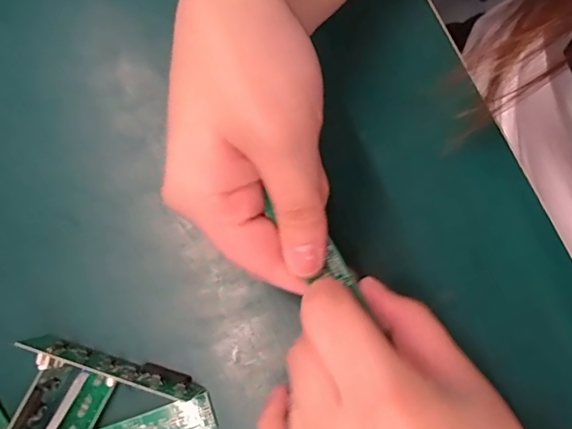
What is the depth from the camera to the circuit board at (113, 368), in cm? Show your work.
Edges: (32, 338), (200, 393)
True size across the line of sight: about 8.3 cm
Size in the image = sqrt((200 - 32)^2 + (393 - 338)^2) = 177 px
Focal length: about 480 px
Distance from the camera = focal length * true size / size in the image = 480 * 8.3 / 177 = 22.5 cm
